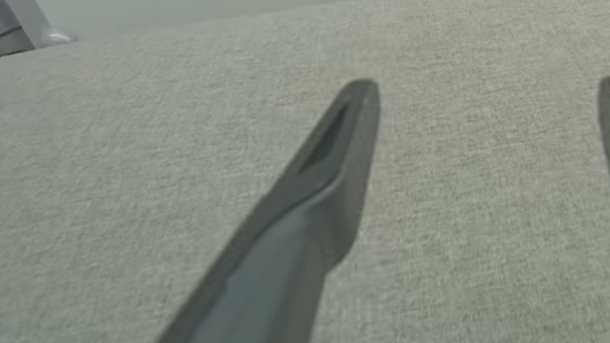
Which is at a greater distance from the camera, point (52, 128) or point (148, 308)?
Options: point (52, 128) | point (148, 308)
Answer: point (52, 128)
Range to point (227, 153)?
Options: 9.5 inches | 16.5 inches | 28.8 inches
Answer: 9.5 inches
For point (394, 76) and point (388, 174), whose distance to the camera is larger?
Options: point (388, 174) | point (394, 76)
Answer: point (394, 76)
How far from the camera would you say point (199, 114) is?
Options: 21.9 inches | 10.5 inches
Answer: 10.5 inches
